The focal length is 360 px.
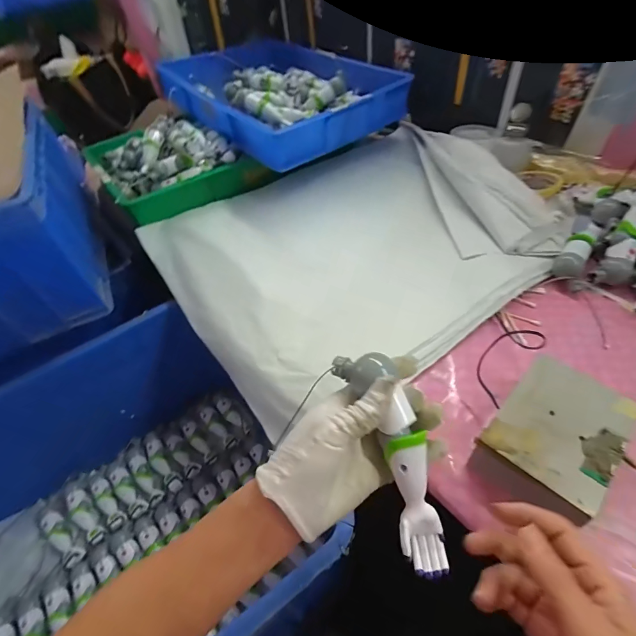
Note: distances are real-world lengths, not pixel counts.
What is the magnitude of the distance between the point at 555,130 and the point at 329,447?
726 mm

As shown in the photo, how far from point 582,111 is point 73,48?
129.8 cm

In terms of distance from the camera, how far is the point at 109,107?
102.1 centimetres

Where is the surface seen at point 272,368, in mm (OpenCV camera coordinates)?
(-59, 65, 469)

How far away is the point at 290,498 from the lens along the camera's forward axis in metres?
0.233

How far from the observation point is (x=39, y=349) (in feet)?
2.019

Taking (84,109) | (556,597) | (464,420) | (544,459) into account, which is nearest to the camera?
(556,597)

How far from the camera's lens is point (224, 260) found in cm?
62.3

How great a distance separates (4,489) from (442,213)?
90.9 cm

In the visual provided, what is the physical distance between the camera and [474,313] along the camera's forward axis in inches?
17.81

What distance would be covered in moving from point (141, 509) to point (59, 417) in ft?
0.735

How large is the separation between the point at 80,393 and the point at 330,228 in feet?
1.766

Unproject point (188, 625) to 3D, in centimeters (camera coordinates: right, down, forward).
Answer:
(-8.7, 20.5, 24.1)

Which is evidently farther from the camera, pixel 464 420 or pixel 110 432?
pixel 110 432

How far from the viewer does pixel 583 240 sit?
1.620 ft

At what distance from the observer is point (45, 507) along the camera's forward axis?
2.268ft

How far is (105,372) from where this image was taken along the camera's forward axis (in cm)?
64.7

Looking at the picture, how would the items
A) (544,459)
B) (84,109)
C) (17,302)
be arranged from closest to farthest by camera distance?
(544,459) < (17,302) < (84,109)

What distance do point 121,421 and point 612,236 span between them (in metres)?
0.890

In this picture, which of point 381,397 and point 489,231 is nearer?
point 381,397

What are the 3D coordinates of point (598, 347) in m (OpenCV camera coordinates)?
(0.332, 0.034, 0.426)

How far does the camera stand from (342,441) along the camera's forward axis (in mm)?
241

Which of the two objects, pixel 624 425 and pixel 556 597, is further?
pixel 624 425
